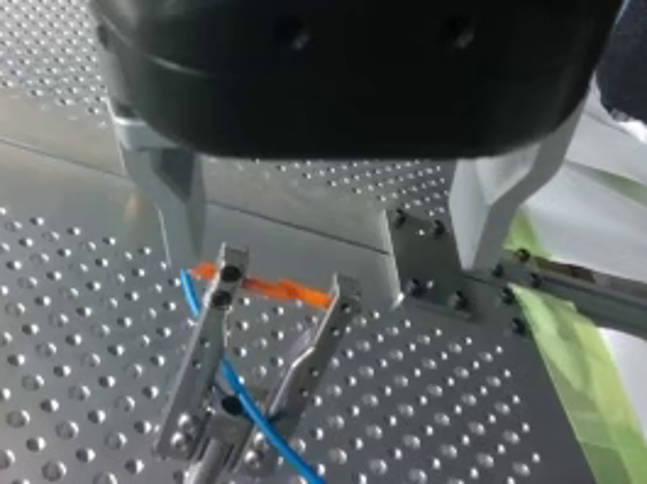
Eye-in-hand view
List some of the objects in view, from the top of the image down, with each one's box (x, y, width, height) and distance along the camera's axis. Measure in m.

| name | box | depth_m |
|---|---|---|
| green tape | [503, 210, 49, 49] | 0.585 |
| metal bracket | [383, 210, 93, 110] | 0.491 |
| metal bracket | [154, 247, 93, 213] | 0.181 |
| metal bracket | [239, 276, 122, 201] | 0.171 |
| metal bracket | [186, 396, 68, 88] | 0.182 |

